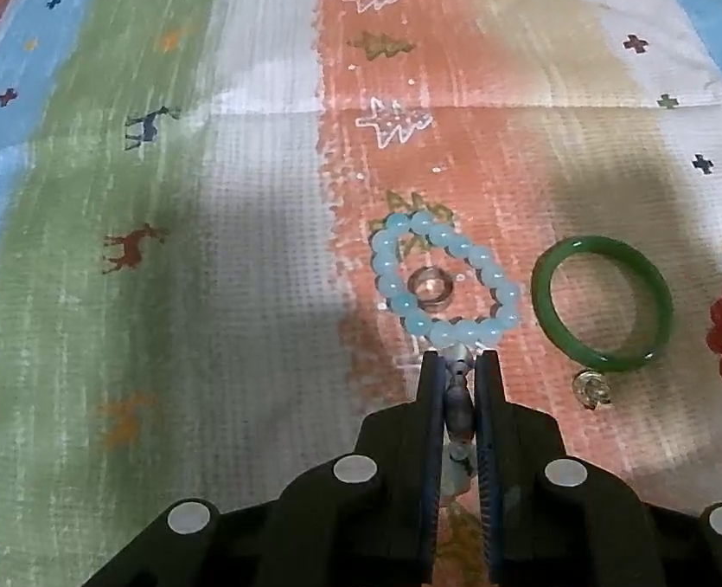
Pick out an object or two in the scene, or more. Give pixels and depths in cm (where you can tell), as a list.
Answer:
- green bangle (599, 302)
- striped woven cloth (207, 155): 27.1 cm
- light blue bead bracelet (444, 289)

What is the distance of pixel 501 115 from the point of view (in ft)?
0.946

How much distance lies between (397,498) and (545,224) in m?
0.209

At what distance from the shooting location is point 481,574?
0.185 m

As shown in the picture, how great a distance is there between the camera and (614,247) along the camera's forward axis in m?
0.248

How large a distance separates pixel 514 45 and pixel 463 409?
11.55 inches

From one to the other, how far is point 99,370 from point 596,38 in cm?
37.6

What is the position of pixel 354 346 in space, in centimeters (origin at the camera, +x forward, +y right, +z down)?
(22.7, -0.3, 2.3)

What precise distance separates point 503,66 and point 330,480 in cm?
30.2

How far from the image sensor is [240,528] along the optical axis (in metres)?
0.076

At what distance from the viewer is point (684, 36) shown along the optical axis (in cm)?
33.4

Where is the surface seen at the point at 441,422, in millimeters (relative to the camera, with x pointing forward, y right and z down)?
(97, 15, 24)

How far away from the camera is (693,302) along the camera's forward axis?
0.774ft

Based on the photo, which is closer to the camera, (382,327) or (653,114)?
(382,327)

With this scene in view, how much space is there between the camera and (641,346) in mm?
227

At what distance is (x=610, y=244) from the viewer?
0.248m

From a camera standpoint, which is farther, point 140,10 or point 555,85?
point 140,10

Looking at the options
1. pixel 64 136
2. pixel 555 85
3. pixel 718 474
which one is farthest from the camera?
pixel 555 85
